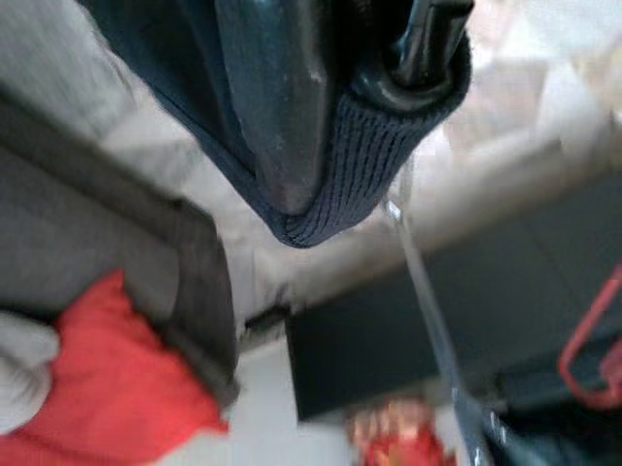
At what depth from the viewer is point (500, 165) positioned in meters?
1.15

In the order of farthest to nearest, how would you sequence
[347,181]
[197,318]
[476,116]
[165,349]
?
[476,116], [197,318], [165,349], [347,181]

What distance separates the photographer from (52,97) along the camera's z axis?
78.2cm

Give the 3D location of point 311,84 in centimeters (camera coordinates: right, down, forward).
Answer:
(0.0, -2.9, 7.6)

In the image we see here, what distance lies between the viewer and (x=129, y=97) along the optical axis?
2.650 ft

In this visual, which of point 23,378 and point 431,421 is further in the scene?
point 431,421

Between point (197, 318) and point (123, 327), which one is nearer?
point (123, 327)

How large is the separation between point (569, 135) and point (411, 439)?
3.128 ft

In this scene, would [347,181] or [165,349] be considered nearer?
[347,181]

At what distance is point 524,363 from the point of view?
0.91 m

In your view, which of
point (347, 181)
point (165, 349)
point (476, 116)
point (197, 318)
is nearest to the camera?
point (347, 181)

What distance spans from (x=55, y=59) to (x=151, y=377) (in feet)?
2.00

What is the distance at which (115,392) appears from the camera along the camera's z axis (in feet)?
2.05

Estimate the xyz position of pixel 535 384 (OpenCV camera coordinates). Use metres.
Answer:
(0.527, 0.351, 0.902)

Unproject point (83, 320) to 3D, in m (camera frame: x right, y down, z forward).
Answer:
(-0.357, 0.134, 0.606)

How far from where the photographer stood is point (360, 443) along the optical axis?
1062 millimetres

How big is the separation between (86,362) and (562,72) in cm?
117.6

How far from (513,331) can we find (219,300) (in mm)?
669

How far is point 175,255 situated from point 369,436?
0.70 meters

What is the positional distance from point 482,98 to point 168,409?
37.72 inches

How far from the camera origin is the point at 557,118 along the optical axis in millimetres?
1048

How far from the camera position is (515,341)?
847 millimetres

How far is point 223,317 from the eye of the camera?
89.4 centimetres
